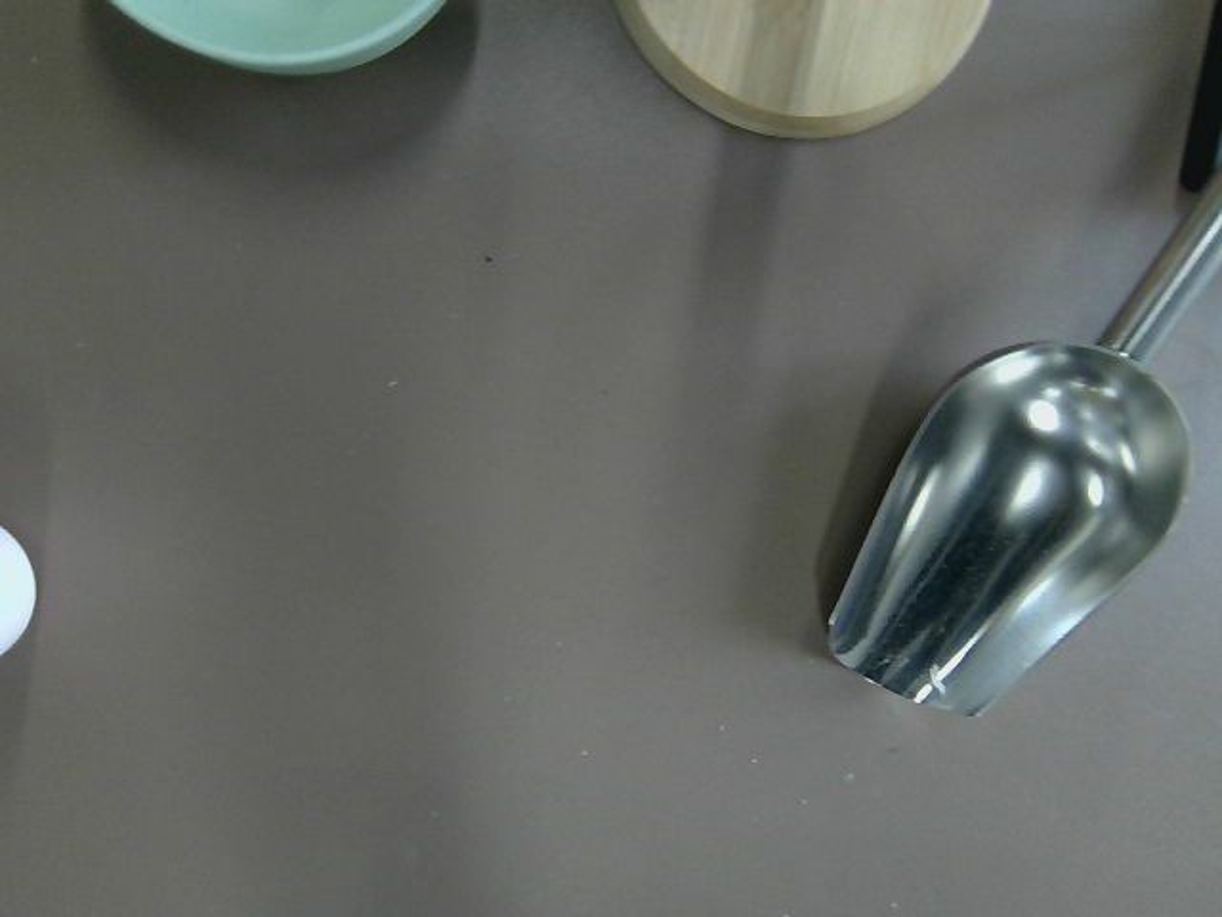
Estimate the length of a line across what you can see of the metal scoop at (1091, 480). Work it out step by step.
Real size ≈ 9.0 cm
Edges: (976, 365), (1157, 546)
Size in pixels = sqrt((1157 - 976)^2 + (546 - 365)^2) = 256 px
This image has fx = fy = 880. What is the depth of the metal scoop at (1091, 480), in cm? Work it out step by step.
Depth = focal length * real size / size in pixels = 880 * 9.0 / 256 = 30.9 cm
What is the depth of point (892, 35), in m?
0.302
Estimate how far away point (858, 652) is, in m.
0.327
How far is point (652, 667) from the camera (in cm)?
33.2
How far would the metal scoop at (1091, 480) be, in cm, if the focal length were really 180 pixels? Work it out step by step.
Depth = focal length * real size / size in pixels = 180 * 9.0 / 256 = 6.3 cm
